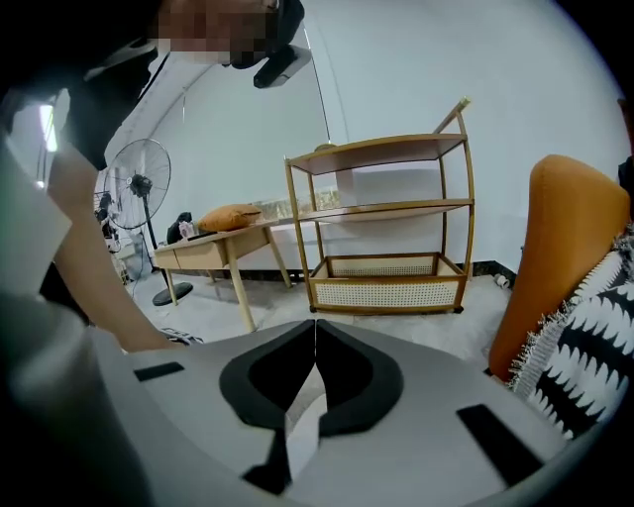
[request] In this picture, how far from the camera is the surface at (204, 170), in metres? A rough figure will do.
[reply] 1.18
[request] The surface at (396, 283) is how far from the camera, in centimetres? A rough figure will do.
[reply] 50
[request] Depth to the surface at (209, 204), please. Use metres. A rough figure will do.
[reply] 1.27
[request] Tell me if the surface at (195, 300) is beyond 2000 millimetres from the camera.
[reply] Nope
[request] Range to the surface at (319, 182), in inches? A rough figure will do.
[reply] 37
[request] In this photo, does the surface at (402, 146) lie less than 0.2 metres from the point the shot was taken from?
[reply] Nope
